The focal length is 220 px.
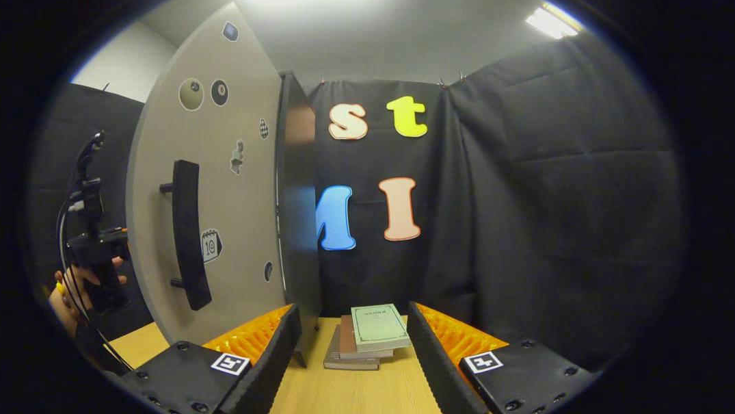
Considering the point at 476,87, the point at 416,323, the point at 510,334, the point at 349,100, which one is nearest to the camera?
the point at 416,323

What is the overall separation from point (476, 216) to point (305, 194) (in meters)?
0.621

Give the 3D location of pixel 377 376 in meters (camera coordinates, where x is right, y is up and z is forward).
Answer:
(0.039, -0.543, 0.444)

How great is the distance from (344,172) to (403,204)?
285mm

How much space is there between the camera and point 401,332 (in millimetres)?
533

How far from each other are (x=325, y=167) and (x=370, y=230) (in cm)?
34.9

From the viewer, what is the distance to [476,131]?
756 millimetres

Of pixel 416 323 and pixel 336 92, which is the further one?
pixel 336 92

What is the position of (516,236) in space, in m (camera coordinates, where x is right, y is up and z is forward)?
(0.505, -0.104, 0.606)

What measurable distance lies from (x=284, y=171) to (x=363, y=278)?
647 millimetres

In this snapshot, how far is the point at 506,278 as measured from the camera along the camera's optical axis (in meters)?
0.615

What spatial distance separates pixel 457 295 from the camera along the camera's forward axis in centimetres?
81.3

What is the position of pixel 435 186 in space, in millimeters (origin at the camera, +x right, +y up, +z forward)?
(288, 99, 883)

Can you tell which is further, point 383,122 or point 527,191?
point 383,122

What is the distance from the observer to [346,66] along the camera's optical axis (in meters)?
0.969

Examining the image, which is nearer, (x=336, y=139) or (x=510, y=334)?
(x=510, y=334)

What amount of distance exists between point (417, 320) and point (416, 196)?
79.9cm

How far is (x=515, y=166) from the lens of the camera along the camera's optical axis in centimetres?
61.2

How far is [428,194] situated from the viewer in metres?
0.885

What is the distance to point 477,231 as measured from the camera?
29.64 inches

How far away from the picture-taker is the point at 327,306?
2.819 feet

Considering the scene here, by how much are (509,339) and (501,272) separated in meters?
0.305

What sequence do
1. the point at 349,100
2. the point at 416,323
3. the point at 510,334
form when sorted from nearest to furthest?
the point at 416,323
the point at 510,334
the point at 349,100
